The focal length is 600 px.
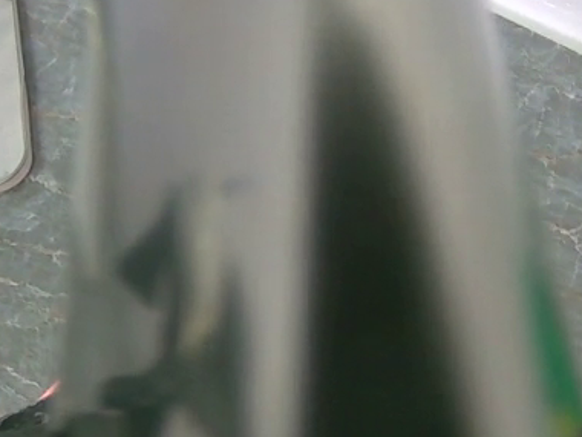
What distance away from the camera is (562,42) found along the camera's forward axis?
0.401 meters

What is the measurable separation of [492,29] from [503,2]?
3.1cm

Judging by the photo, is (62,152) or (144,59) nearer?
(62,152)

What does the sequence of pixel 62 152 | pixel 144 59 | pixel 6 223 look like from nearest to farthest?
1. pixel 6 223
2. pixel 62 152
3. pixel 144 59

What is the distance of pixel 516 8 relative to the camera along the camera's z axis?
16.30 inches

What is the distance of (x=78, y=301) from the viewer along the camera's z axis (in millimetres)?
319

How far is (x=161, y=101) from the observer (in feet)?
1.209

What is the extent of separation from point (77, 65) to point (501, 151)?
0.908 ft

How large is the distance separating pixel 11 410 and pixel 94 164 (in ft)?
0.471

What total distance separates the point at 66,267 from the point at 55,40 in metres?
0.169

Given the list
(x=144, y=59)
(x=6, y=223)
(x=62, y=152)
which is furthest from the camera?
(x=144, y=59)

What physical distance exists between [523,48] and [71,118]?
29.8cm

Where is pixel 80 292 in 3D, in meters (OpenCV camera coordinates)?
(-0.112, 0.039, 0.322)

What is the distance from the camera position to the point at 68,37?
406mm

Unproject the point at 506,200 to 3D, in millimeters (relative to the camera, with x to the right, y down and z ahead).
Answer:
(126, -11, 348)

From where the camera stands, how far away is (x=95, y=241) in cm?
33.6

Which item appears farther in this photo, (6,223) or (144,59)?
(144,59)

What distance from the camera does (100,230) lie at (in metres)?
0.339

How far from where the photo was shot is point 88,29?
1.342ft

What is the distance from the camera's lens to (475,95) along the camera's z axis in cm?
38.3

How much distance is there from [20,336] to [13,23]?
225 mm

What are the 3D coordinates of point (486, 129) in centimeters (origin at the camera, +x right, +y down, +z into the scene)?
(12.2, -5.6, 37.1)
